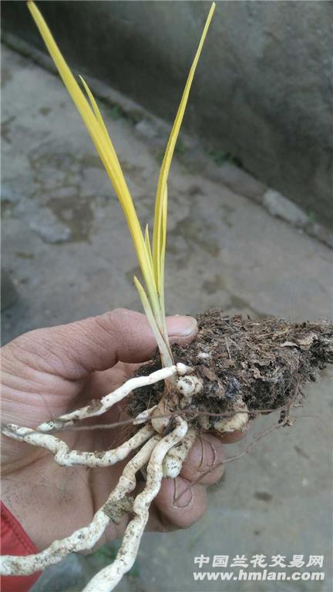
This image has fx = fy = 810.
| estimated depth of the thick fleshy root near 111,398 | 37.9 cm |
